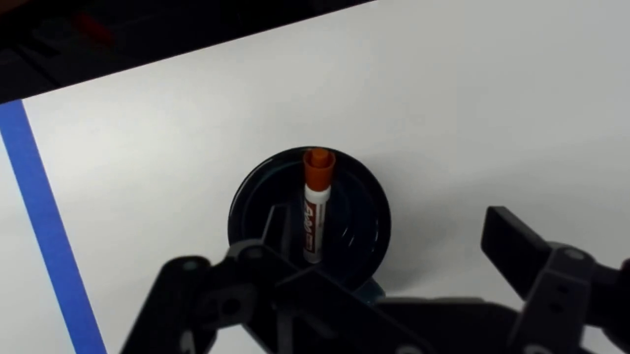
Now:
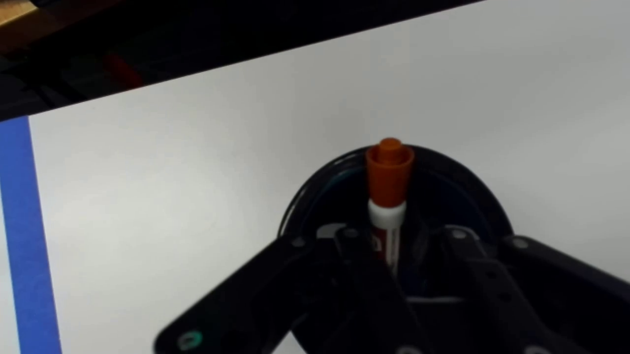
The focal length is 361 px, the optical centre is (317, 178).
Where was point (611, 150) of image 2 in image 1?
[501, 128]
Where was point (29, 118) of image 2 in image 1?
[23, 101]
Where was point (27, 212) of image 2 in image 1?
[36, 180]
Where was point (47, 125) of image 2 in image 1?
[40, 108]
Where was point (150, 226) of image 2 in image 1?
[138, 191]
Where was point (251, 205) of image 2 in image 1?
[217, 173]
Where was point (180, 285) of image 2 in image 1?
[166, 234]
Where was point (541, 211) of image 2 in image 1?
[441, 176]
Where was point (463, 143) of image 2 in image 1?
[387, 122]
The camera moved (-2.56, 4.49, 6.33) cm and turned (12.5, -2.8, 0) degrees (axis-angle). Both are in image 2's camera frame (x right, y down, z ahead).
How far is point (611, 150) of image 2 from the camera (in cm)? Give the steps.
Same point in image 1: (501, 128)
Lens distortion: small
With the camera's turn undone = (501, 128) rotated by (-12.5, 2.8, 0) degrees = (523, 207)
Disparity in x = 523 − 611 = -88 px
Pixels from centre = 523 − 317 = 206 px
Depth = (focal length × move right − pixels from centre × move ahead) / disparity = (361 × (-2.56) − 206 × 6.33) / (-88) = (-924.16 − 1303.98) / (-88) = -2228.14 / (-88) = 25.3 cm
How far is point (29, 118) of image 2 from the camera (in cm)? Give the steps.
Same point in image 1: (23, 101)
Lens distortion: small
With the camera's turn undone = (23, 101) rotated by (-12.5, 2.8, 0) degrees = (57, 182)
Disparity in y = 182 − 118 = 64 px
Pixels from centre = 182 − 178 = 4 px
Depth = (focal length × move down − pixels from centre × move ahead) / disparity = (361 × 4.49 − 4 × 6.33) / 64 = (1620.89 − 25.32) / 64 = 1595.57 / 64 = 24.9 cm
